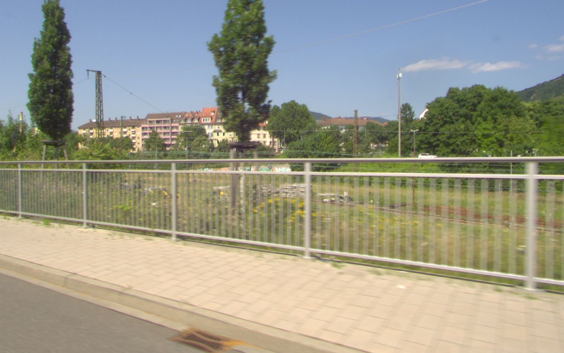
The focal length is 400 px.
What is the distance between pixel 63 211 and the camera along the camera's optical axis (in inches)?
346

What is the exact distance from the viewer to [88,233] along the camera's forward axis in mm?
7090

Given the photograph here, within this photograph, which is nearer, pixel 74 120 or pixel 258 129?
pixel 258 129

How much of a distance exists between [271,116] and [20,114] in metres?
30.0

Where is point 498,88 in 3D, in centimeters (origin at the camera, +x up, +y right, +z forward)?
(1648, 4142, 8194)

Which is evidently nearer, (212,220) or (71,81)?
(212,220)

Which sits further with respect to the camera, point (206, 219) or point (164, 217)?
point (206, 219)

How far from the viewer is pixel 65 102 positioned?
11696 mm

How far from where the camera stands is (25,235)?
6.83 meters

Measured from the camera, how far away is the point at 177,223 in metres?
6.66

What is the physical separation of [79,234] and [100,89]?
36992mm

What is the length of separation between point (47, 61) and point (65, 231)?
6.50 meters

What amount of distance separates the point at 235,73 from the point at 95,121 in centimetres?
3515

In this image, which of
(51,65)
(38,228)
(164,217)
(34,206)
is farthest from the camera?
(51,65)

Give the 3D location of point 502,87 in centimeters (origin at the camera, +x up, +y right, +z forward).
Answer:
(1650, 4202, 8186)

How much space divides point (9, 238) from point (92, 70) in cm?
3670

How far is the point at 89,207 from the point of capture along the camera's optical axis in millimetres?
7837

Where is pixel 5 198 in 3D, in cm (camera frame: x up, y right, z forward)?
(-55, -691, 947)

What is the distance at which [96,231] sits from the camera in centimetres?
745

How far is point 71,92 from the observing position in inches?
465

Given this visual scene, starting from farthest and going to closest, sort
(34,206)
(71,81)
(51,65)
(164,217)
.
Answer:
(71,81) > (51,65) > (34,206) > (164,217)

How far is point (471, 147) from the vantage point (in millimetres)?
80201

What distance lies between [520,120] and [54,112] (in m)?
82.9
